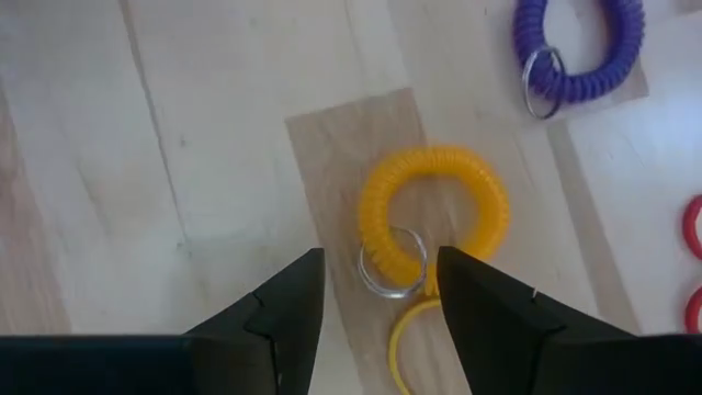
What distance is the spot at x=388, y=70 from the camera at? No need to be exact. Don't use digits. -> thirteen centimetres
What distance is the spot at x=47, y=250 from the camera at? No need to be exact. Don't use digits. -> twelve centimetres
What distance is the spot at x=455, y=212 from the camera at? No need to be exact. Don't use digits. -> thirteen centimetres
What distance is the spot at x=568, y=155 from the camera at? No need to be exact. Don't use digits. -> thirteen centimetres
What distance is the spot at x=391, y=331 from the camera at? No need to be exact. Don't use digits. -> twelve centimetres
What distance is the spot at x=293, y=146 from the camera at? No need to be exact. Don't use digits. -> twelve centimetres
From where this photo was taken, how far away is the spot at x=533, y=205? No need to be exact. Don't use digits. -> thirteen centimetres
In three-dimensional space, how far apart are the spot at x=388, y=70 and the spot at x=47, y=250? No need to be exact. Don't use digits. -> thirteen centimetres
